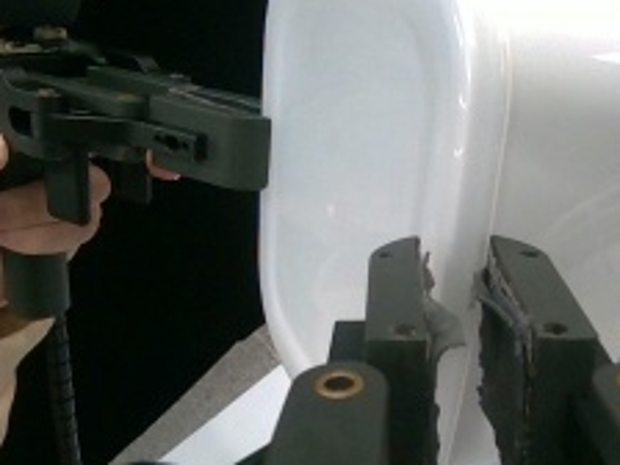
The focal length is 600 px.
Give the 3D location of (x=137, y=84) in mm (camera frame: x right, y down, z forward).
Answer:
(-59, -51, 222)

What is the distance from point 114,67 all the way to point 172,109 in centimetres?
5.6

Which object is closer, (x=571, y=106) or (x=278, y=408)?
(x=571, y=106)

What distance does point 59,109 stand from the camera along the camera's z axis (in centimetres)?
19.1

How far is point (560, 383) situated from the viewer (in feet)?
0.226

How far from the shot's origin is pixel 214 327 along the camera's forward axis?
60.75 inches

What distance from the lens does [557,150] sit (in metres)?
0.106

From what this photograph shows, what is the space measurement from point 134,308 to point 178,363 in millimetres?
206

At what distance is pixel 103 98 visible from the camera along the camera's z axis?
19.8cm

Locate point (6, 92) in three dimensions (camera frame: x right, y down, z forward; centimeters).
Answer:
(-8.7, -4.1, 19.2)

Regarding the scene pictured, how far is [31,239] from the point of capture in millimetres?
233

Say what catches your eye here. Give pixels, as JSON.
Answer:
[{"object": "tub", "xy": [372, 101]}]

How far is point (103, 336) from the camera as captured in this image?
138.9 centimetres

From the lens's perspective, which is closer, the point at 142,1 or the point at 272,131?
the point at 272,131

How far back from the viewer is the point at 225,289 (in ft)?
4.960

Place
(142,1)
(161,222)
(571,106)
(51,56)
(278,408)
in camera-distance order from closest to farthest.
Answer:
(571,106) < (51,56) < (278,408) < (142,1) < (161,222)

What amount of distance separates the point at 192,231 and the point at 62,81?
1.209 meters

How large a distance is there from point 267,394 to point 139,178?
42.3 cm
